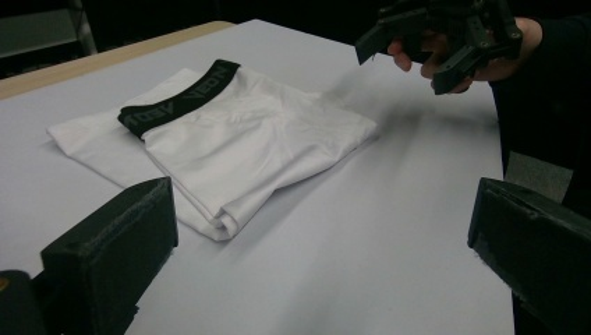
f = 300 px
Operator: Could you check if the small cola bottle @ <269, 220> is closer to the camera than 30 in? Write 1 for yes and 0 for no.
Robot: This image doesn't seem to have a small cola bottle in it.
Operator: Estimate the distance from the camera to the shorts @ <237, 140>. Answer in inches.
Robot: ~12.0 in
